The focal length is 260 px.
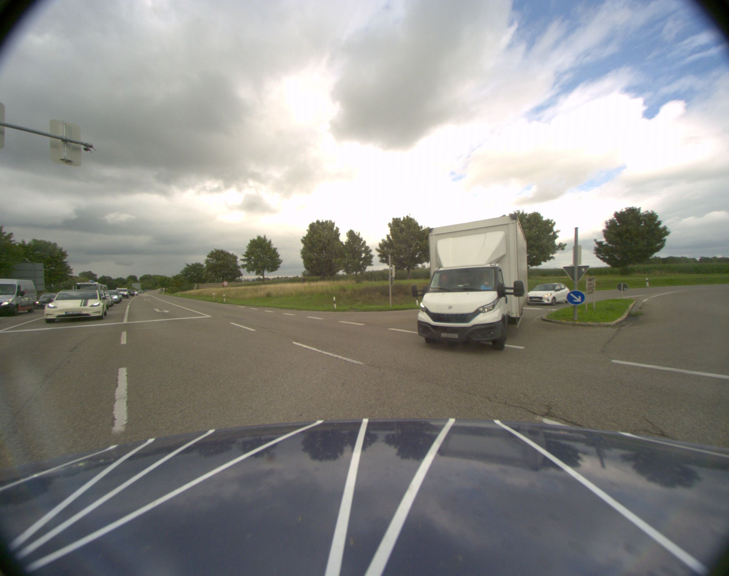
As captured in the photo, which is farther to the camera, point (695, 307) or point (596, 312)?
point (695, 307)

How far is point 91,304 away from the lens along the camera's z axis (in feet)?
43.6

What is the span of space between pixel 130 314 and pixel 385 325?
17822 millimetres

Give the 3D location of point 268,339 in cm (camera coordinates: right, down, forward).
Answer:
(-320, 161, 841)

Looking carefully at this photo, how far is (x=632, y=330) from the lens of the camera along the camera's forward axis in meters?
9.39

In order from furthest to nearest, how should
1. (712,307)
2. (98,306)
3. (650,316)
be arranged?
(712,307) > (98,306) > (650,316)

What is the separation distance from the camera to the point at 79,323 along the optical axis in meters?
13.3

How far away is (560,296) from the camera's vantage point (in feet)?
57.7

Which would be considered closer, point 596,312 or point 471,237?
point 471,237

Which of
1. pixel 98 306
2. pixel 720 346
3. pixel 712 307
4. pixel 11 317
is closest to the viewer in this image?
pixel 720 346

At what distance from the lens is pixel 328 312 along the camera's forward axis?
17.9m

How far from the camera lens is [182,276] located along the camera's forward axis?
249 feet

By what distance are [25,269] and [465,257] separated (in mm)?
57381

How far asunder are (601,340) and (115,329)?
18210 mm

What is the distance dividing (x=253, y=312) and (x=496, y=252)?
16057 mm

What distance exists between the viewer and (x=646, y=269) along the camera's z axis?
163 ft

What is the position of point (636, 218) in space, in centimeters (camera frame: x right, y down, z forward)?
(4128, -1095, 3902)

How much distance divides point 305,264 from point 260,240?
9.11m

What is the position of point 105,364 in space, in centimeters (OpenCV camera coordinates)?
(-592, 167, 580)

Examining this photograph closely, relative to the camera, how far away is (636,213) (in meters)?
39.2

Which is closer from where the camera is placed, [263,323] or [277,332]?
[277,332]

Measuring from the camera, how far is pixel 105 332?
10257mm

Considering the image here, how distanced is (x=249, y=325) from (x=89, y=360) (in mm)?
5705
